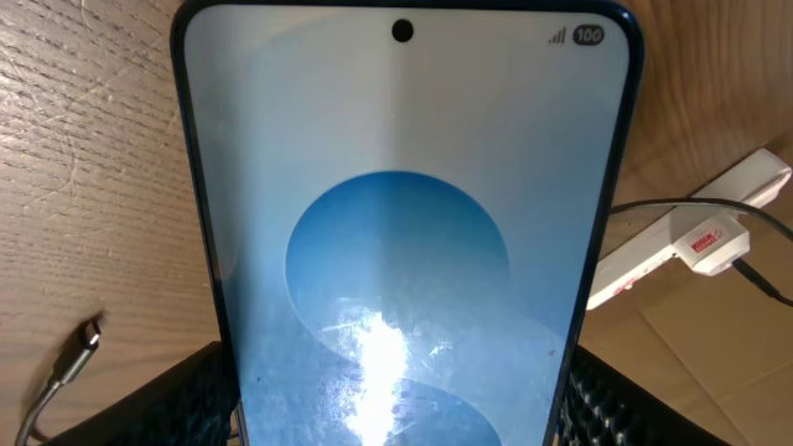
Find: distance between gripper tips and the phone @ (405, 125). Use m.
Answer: Approximately 0.058 m.
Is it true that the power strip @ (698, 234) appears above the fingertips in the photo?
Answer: Yes.
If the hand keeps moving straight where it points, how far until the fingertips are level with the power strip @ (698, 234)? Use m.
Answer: I'd say 0.227 m.
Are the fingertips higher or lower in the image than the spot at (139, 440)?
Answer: In the image, the fingertips appear higher than the spot at (139, 440).
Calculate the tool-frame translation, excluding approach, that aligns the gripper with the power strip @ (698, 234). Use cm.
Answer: You'd move 25.2 cm right and 8.4 cm down.
